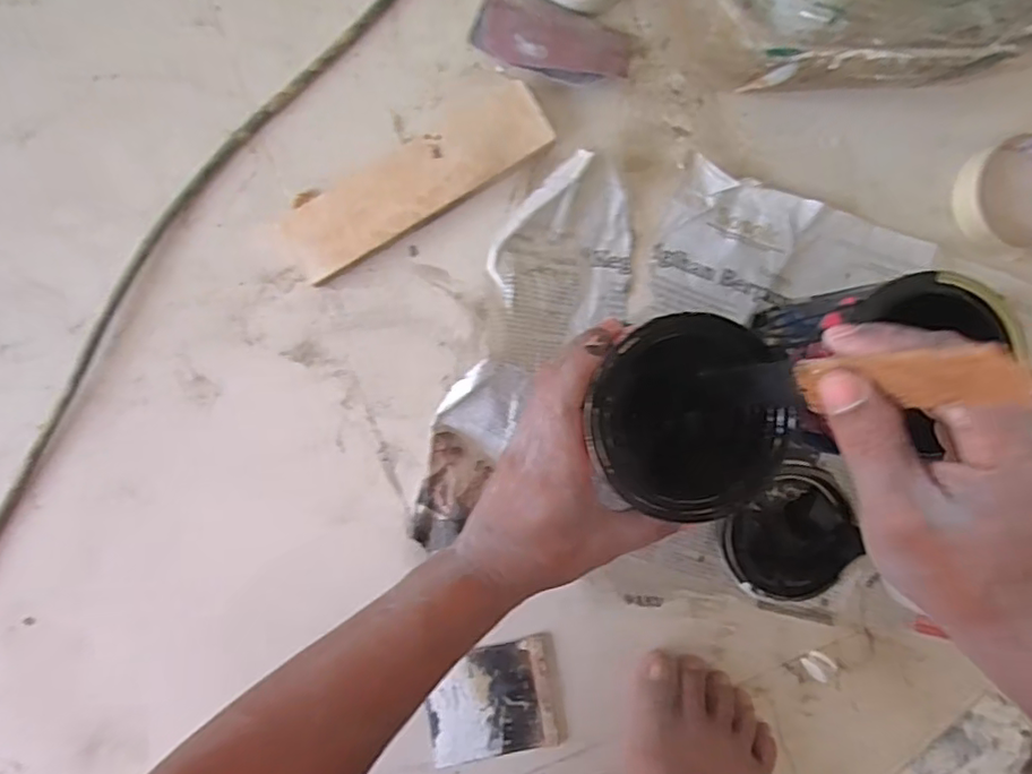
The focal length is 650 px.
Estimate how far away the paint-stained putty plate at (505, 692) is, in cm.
46.2
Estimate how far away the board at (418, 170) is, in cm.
43.6
